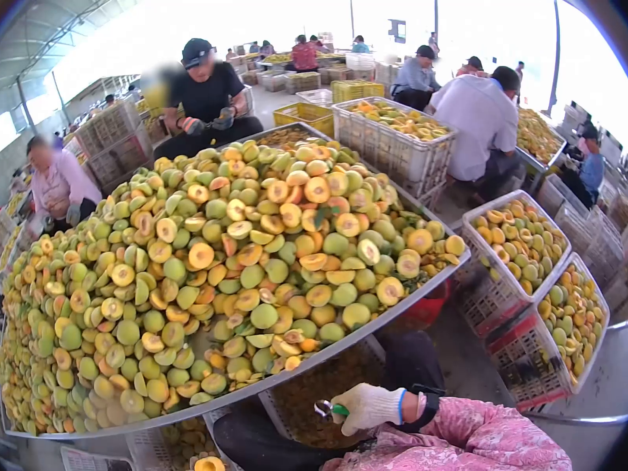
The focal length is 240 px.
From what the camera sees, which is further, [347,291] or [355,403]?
[347,291]

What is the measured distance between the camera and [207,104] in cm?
124.9

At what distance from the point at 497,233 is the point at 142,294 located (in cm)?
104.1

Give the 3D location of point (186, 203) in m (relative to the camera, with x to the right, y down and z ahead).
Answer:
(-0.358, -0.094, 0.611)

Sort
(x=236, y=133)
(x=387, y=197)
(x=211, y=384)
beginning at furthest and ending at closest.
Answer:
(x=236, y=133) → (x=387, y=197) → (x=211, y=384)

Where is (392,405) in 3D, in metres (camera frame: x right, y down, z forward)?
(0.127, 0.261, 0.293)

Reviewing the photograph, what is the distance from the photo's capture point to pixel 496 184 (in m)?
1.302

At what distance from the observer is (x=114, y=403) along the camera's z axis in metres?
0.300

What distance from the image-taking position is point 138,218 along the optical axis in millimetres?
577

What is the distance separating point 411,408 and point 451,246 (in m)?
0.453

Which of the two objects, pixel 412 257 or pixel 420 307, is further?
pixel 420 307

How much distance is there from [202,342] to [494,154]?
1.805 metres

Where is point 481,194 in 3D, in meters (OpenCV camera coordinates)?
(1.209, -0.315, 1.417)

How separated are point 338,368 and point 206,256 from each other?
1.763ft

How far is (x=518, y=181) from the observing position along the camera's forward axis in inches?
54.11

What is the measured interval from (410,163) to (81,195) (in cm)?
174.0

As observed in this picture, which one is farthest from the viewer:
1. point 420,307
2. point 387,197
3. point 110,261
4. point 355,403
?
point 420,307

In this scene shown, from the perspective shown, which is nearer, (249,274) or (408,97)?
(249,274)

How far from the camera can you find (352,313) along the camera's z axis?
51.6cm

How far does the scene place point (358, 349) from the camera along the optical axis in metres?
0.698

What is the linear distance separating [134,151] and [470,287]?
2.226 m

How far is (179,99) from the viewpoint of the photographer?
1211 mm

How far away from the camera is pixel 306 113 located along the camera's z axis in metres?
2.110
